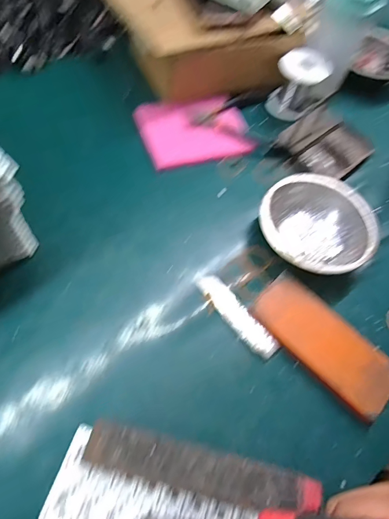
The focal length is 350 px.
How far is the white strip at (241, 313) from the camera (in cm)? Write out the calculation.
Opposite edges: (202, 276), (272, 356)
Physical size ≈ 11.0 cm
Size in pixels = sqrt((272 - 202)^2 + (356 - 276)^2) = 106 px
Depth = focal length * physical size / size in pixels = 350 * 11.0 / 106 = 36.3 cm
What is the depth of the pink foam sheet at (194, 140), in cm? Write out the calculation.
Opposite edges: (142, 141), (246, 122)
Physical size ≈ 14.8 cm
Size in pixels = sqrt((246 - 142)^2 + (141 - 122)^2) = 106 px
Depth = focal length * physical size / size in pixels = 350 * 14.8 / 106 = 48.9 cm
